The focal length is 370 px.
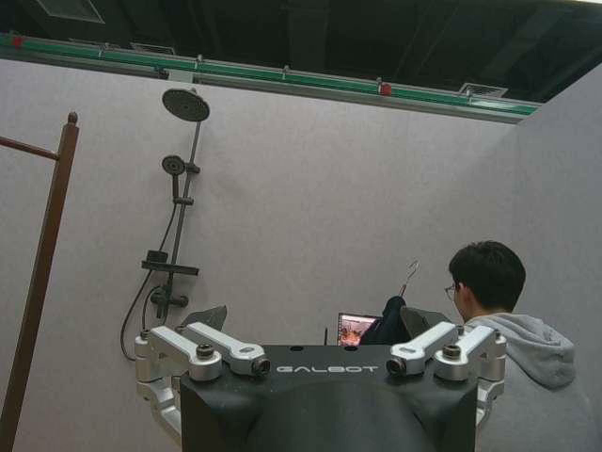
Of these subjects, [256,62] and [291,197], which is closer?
[291,197]

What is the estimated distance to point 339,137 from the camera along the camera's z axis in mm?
2132

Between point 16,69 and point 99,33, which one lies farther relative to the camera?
point 99,33

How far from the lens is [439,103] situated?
3898 millimetres

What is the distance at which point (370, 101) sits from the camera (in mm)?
3771

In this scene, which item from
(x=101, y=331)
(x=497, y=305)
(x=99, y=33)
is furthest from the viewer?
(x=99, y=33)

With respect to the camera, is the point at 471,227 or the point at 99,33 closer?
the point at 471,227

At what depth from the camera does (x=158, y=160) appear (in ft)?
6.865

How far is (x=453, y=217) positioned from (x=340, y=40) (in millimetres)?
3396

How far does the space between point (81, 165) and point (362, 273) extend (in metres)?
1.693

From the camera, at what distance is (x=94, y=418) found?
1875 mm

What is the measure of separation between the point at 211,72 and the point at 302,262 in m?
2.779

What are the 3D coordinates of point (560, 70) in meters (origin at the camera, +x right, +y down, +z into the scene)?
(3.072, -1.843, 4.279)

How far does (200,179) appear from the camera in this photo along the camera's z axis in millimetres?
2081

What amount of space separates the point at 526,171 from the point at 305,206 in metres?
1.221

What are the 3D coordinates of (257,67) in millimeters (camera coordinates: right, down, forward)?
(-416, -1681, 3852)

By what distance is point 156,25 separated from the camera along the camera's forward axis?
418.5cm

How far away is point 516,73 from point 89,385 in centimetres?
552.6

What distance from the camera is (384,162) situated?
211.5cm

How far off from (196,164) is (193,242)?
0.446 m

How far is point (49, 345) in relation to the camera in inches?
75.83

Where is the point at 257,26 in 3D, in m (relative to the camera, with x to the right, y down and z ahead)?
(-0.482, -2.441, 4.456)

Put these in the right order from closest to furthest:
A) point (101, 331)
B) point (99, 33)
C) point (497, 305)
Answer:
point (497, 305), point (101, 331), point (99, 33)
